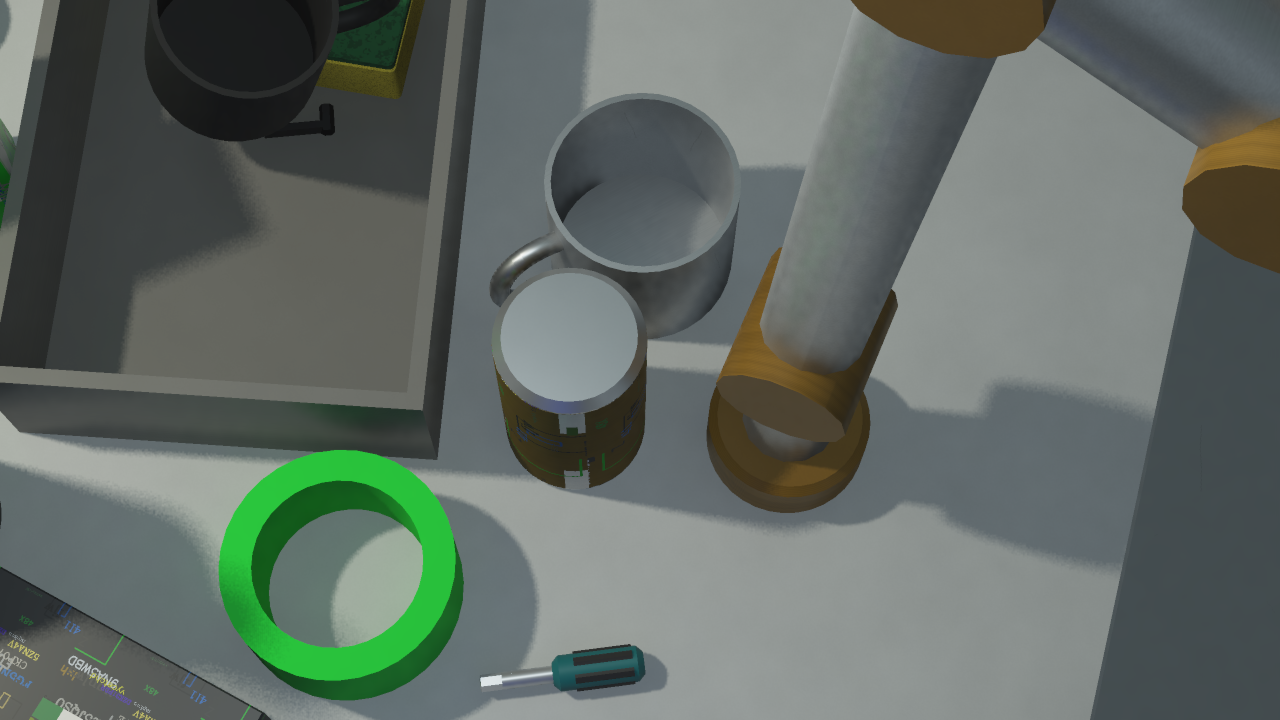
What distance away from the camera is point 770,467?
0.931 metres

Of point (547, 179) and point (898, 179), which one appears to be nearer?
point (898, 179)

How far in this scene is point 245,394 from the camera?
2.950 feet

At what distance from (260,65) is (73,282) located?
0.140 meters

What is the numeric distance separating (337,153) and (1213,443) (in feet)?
3.162

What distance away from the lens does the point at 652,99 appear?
36.89 inches

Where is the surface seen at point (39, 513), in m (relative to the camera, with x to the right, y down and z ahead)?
(-0.282, 0.072, 0.958)

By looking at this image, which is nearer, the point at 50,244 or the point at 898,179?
the point at 898,179

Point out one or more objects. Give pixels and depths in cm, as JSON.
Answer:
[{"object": "hex key", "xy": [310, 126], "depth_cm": 101.6}]

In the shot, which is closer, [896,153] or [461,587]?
[896,153]

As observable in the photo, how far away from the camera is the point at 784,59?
1.041m

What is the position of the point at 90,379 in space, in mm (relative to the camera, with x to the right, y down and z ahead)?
(-243, 9, 901)

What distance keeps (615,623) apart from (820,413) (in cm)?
17.6

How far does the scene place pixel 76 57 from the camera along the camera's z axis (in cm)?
99.7

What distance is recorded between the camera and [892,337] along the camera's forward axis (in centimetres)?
99.0

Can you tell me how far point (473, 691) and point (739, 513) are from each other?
14.9cm

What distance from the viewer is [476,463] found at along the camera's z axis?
96.7 cm

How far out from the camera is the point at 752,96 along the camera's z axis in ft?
3.392
